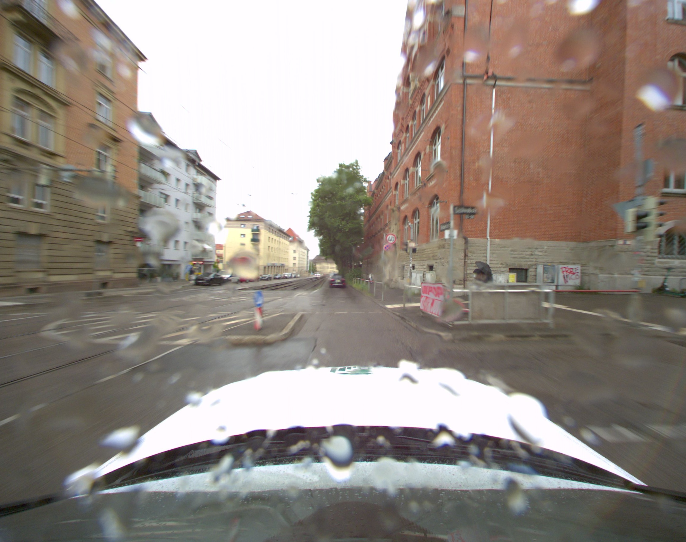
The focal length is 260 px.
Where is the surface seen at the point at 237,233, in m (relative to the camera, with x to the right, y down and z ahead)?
(-30.36, -9.70, 70.33)

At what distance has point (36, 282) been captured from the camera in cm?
1504

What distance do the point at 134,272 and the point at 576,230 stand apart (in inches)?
1274

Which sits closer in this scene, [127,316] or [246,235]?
[127,316]

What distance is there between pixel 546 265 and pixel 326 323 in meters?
12.7

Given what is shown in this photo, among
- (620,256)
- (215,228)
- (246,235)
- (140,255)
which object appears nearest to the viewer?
(620,256)

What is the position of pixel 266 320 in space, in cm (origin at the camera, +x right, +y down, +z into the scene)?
(-195, 122, 618)

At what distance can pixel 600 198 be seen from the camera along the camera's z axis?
13.3m

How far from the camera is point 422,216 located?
18137 millimetres

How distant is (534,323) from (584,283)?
33.2 ft

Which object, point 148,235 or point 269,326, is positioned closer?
point 269,326

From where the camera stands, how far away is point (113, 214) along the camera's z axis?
20067 mm

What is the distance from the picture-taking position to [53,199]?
15.8 meters

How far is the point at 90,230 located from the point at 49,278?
4167 millimetres

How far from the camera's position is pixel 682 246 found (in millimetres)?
13175

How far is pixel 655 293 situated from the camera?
1218 centimetres

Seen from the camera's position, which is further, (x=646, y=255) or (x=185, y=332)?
(x=646, y=255)

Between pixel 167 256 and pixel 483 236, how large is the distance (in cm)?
3498

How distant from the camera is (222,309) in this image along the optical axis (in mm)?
10199

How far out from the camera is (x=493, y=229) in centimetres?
1400

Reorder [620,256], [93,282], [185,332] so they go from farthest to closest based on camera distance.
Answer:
[93,282] → [620,256] → [185,332]

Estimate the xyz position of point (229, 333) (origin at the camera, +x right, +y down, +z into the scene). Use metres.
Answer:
(-2.63, 1.39, 5.68)

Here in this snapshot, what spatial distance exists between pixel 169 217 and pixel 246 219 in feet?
126
